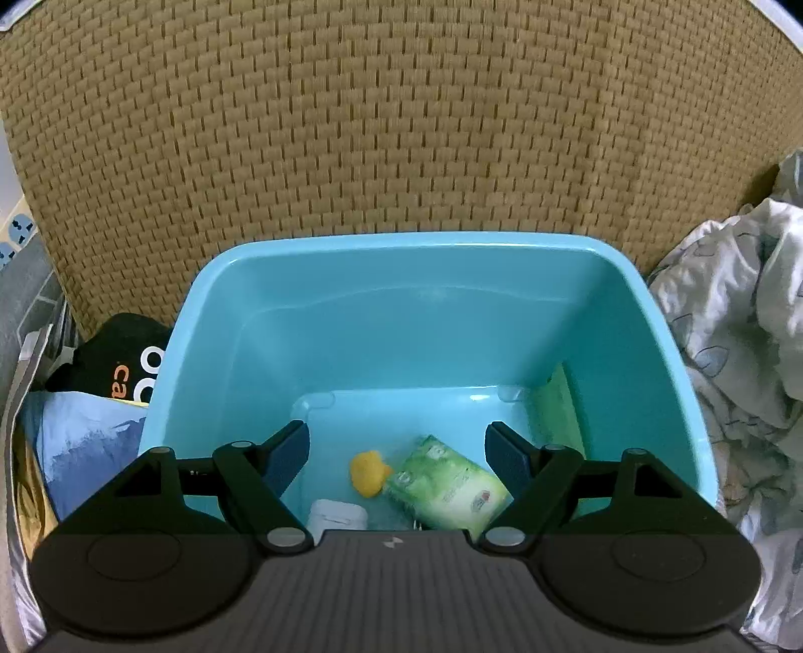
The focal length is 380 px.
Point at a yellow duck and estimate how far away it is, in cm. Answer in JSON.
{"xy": [369, 472], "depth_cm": 26.6}
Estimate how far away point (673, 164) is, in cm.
25.0
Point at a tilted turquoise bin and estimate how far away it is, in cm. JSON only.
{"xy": [427, 312], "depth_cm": 23.9}
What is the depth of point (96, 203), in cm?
24.1
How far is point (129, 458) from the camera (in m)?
0.22
